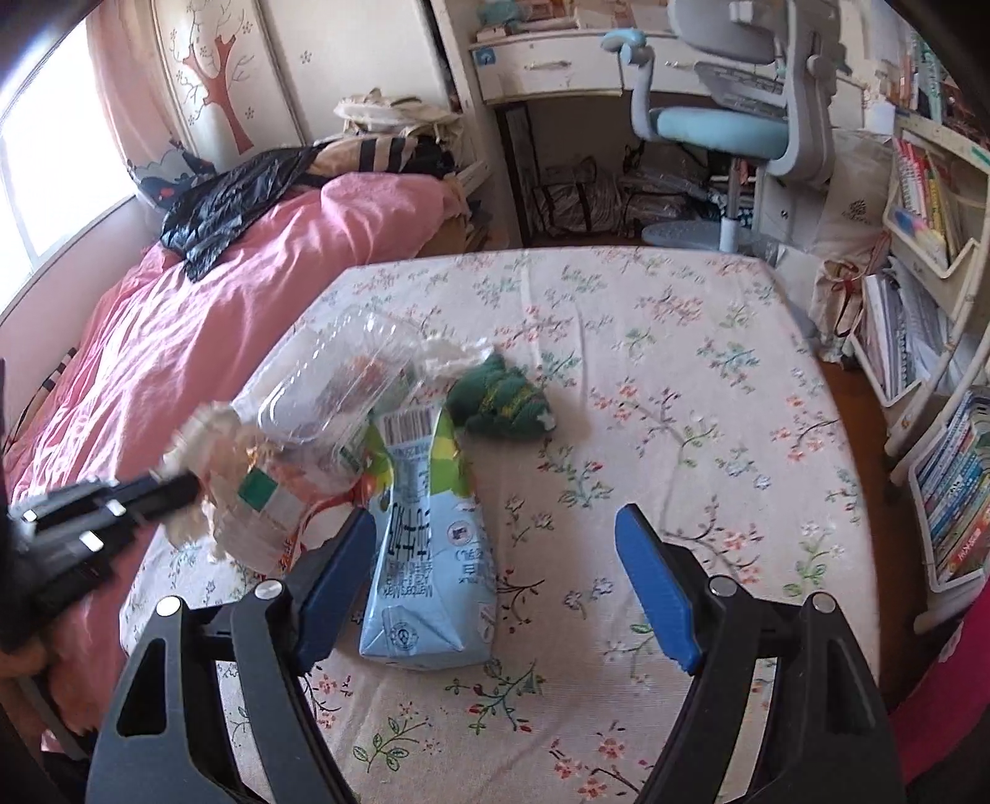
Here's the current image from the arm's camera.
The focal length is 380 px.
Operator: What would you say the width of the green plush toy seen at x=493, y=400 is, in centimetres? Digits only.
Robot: 5.6
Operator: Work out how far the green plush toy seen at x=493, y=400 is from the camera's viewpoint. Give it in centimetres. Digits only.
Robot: 21.4
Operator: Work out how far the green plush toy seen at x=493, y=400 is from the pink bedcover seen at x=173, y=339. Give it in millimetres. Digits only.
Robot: 428
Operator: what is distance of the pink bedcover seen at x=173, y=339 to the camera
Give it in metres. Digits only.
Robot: 0.341
